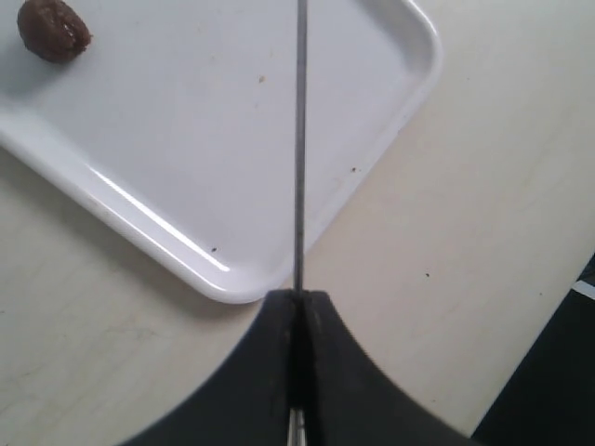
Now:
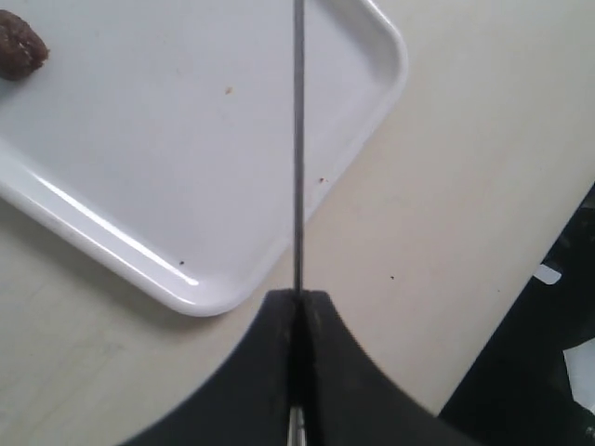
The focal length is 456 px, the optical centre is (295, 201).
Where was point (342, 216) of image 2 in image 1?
[375, 207]
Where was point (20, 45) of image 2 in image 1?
[65, 26]
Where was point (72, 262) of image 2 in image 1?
[108, 244]
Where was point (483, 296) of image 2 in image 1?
[525, 297]
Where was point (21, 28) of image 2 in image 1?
[67, 11]
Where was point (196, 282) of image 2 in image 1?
[228, 269]
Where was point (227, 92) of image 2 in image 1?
[260, 81]
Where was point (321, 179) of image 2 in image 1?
[353, 169]
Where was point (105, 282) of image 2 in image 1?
[139, 265]
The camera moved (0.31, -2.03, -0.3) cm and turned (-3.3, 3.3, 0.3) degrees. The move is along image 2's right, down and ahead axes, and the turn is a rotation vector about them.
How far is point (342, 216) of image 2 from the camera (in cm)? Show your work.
In image 1: (375, 207)
Lens distortion: small
Without the rotation = (375, 207) rotated by (3.3, -3.3, -0.3) degrees = (348, 180)
Parallax in y = 180 - 216 = -36 px
Pixels from centre = 180 - 201 = -21 px
Depth = (focal length * move down - pixels from centre * move ahead) / parallax = (456 * (-2.03) - (-21) * (-0.3)) / (-36) = (-925.68 - 6.3) / (-36) = -931.98 / (-36) = 25.9 cm
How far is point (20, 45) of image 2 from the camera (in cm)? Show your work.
In image 1: (65, 26)
Lens distortion: small
Without the rotation = (65, 26) rotated by (3.3, -3.3, -0.3) degrees = (24, -10)
Parallax in y = -10 - 45 = -55 px
Pixels from centre = -10 - 201 = -211 px
Depth = (focal length * move down - pixels from centre * move ahead) / parallax = (456 * (-2.03) - (-211) * (-0.3)) / (-55) = (-925.68 - 63.3) / (-55) = -988.98 / (-55) = 18.0 cm
